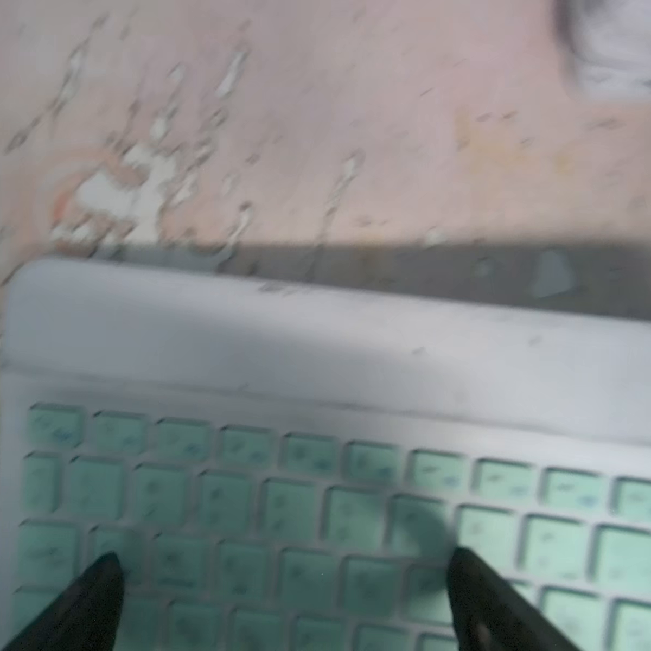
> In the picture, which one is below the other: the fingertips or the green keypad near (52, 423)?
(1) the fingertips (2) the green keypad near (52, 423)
(1) the fingertips
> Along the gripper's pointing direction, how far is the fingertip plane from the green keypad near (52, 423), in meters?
0.008 meters
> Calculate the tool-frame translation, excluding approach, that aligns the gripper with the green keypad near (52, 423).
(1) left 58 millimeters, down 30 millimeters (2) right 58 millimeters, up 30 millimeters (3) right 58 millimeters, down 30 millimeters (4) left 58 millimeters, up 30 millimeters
(4) left 58 millimeters, up 30 millimeters
